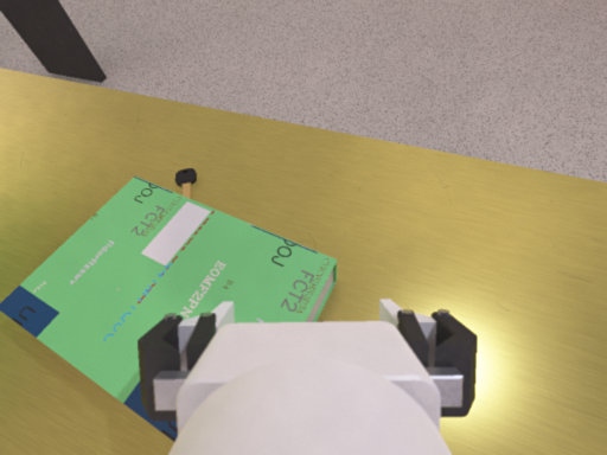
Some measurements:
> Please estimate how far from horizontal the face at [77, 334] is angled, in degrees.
0
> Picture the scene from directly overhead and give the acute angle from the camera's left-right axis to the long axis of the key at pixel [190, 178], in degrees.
78
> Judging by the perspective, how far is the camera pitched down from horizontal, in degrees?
56
